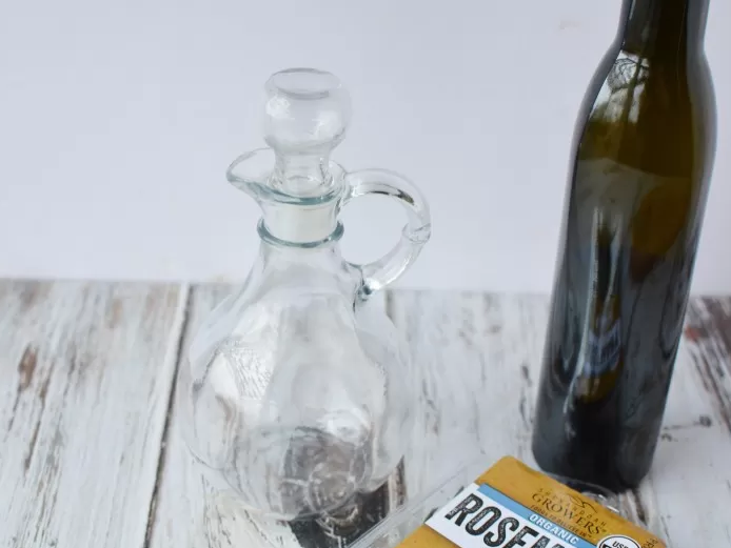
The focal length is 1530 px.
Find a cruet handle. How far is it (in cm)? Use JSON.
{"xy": [409, 232], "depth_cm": 59.3}
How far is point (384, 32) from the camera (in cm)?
70.1
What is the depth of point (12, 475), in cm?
64.1
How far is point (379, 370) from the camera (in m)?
0.610
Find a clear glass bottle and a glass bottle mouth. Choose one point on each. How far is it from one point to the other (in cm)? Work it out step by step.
Clear glass bottle: pixel (305, 324), depth ≈ 60.3 cm
Glass bottle mouth: pixel (273, 191), depth ≈ 56.0 cm
Offset across the image ≈ 5.1 cm
Depth offset = 60.3 - 56.0 = 4.3 cm
Straight-line distance = √(offset across the image² + depth offset²) = √(5.1² + 4.3²) = 6.7 cm
